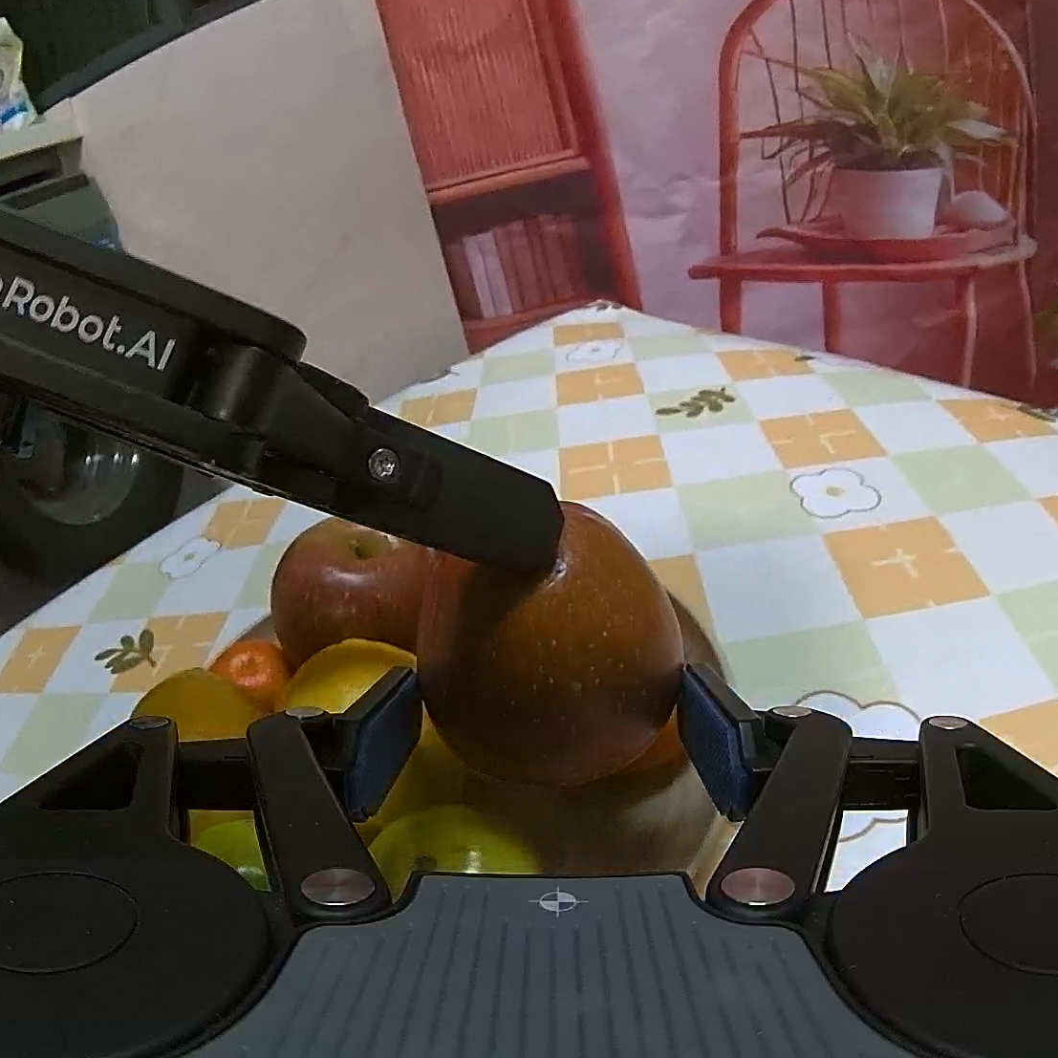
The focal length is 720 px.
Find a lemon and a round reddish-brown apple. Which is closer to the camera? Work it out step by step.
Lemon: at (451, 836), depth ≈ 15.0 cm
Round reddish-brown apple: at (547, 680), depth ≈ 12.3 cm
Depths: 12.3 < 15.0
Closer: round reddish-brown apple
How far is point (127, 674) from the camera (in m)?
0.297
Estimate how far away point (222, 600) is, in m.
0.334
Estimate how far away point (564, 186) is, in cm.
72.4
